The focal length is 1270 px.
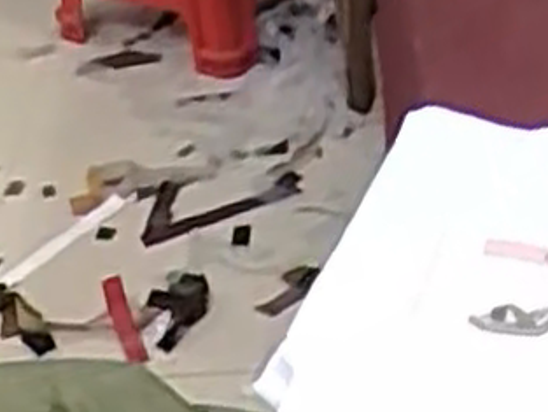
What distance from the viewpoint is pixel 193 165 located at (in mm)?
1776

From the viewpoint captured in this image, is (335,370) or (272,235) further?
(272,235)

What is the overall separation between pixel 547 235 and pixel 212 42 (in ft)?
4.877

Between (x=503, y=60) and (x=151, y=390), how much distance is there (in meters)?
0.409

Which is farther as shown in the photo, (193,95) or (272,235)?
(193,95)

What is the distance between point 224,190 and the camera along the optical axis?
1.731 meters

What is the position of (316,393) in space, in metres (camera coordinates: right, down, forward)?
(0.016, 0.071, 0.480)

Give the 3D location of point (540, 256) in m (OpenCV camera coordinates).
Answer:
(0.112, 0.021, 0.529)

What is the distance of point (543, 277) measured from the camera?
52.1cm

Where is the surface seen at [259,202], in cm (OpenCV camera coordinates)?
(-1.8, -0.5, 167.8)

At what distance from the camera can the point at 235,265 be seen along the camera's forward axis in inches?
62.04

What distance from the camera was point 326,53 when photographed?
1.837 metres

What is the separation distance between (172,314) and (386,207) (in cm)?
99.6

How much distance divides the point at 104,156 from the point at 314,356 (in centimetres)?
132.7

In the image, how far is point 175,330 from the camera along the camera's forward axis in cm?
151.4

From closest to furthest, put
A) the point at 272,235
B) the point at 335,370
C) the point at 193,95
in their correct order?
the point at 335,370
the point at 272,235
the point at 193,95

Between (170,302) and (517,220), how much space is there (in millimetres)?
1024

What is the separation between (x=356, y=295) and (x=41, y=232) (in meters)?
1.309

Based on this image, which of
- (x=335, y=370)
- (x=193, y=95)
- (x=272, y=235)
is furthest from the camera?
(x=193, y=95)

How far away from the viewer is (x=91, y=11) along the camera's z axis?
1967 mm

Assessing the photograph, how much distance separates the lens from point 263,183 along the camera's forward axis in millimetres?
1721

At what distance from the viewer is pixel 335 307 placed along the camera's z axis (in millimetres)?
514

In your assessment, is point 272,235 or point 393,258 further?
point 272,235
